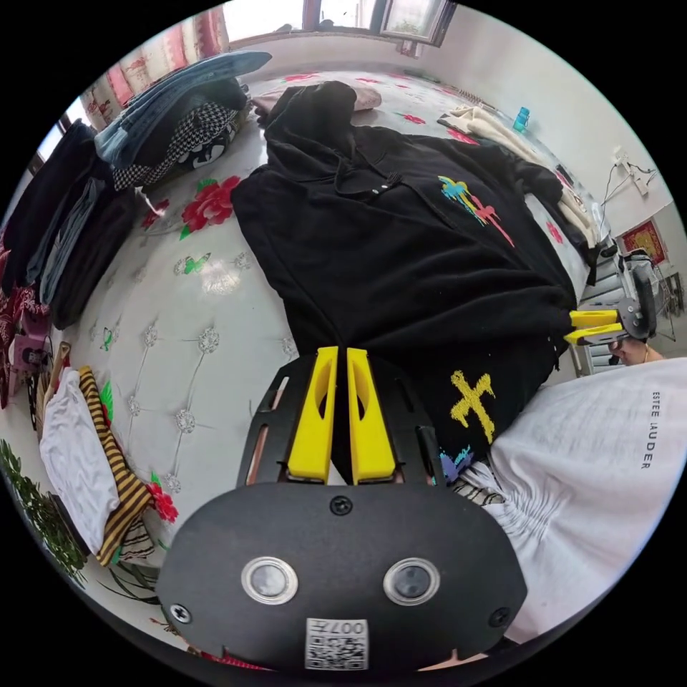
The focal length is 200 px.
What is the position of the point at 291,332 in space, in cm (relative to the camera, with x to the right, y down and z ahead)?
(-9.2, -3.0, 33.3)

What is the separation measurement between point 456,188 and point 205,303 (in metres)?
0.65

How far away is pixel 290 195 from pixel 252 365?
0.36 meters

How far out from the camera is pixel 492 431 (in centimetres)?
31.1

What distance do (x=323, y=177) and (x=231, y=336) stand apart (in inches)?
16.05

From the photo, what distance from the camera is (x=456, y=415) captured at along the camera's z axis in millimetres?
304

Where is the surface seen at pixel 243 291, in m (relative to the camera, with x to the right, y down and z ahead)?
(-0.193, -0.110, 0.341)

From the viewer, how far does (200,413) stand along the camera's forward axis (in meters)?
0.30

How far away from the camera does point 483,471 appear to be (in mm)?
312

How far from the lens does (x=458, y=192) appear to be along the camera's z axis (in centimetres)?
37.5

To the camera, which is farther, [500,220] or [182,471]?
[500,220]

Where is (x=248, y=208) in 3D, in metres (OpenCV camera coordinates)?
(-0.213, -0.309, 0.345)

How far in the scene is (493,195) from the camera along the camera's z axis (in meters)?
0.40

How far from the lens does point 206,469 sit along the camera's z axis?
28.8 cm

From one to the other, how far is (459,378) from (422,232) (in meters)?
0.28

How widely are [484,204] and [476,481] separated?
26.84 inches

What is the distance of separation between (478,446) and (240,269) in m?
0.58

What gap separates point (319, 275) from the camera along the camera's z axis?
0.34m

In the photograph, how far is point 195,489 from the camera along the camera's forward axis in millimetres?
278
